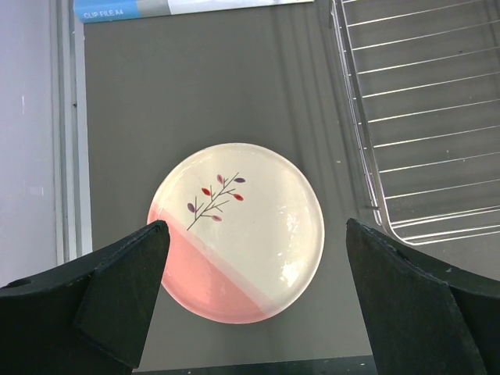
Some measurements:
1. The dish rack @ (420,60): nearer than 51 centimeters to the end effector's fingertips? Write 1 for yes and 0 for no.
1
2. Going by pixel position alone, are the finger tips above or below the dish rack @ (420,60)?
below
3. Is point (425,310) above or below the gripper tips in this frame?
below
